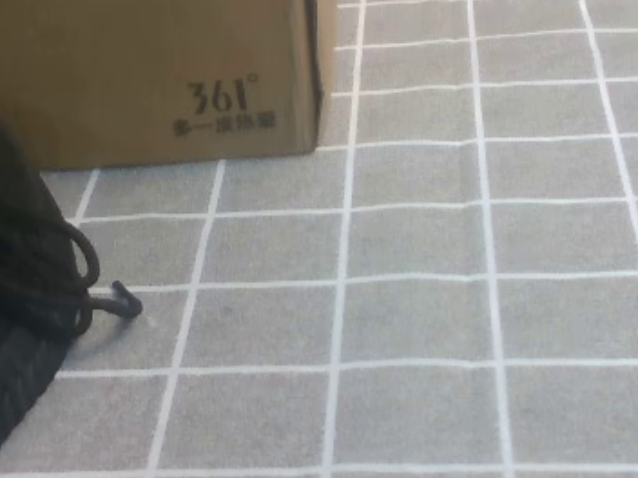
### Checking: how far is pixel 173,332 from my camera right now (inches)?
roughly 13.3 inches

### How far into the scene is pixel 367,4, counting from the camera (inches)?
roughly 19.9 inches

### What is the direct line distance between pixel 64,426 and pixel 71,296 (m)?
roughly 0.041 meters

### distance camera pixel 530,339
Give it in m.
roughly 0.323 meters

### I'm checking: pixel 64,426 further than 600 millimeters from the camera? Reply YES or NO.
NO

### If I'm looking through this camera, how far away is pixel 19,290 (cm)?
roughly 30.8 centimeters

